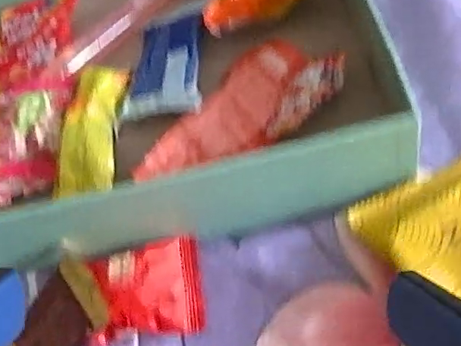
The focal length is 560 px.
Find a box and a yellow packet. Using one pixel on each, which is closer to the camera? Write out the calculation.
Box: at (362, 146), depth: about 22.6 cm
Yellow packet: at (88, 133), depth: about 29.9 cm
Comparison: 22.6 < 29.9
Closer: box
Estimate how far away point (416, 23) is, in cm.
31.5
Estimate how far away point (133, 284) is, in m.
0.253
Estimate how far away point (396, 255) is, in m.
0.223
